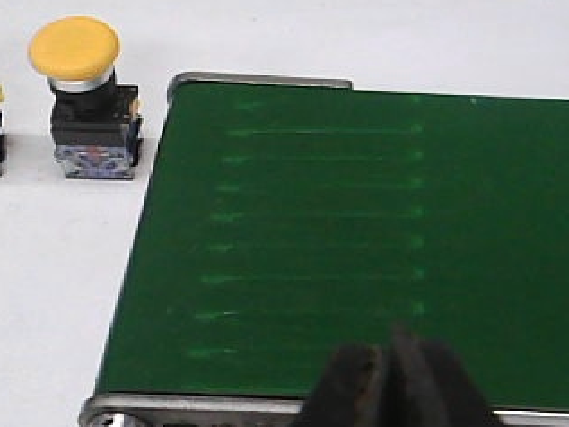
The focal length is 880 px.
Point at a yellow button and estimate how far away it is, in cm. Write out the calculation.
Pixel: (72, 49)
Edge pixels: (29, 48), (119, 48)
Size in the image = 119 - 29 = 90 px
Actual size ≈ 3.7 cm
Depth = focal length · actual size / size in the image = 880 · 3.7 / 90 = 36.2 cm
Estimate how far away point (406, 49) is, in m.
0.505
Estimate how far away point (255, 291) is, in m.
0.317
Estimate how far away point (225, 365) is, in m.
0.297
